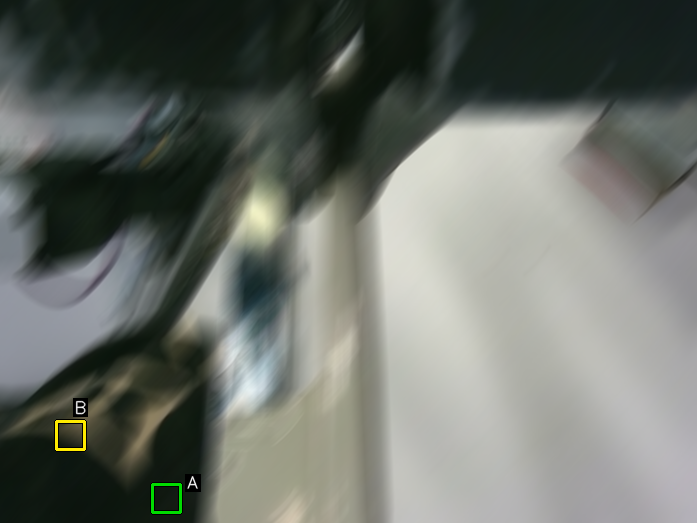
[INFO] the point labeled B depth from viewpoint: 15.6 inches
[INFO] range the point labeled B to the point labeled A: 3.9 inches
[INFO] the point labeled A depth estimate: 16.0 inches
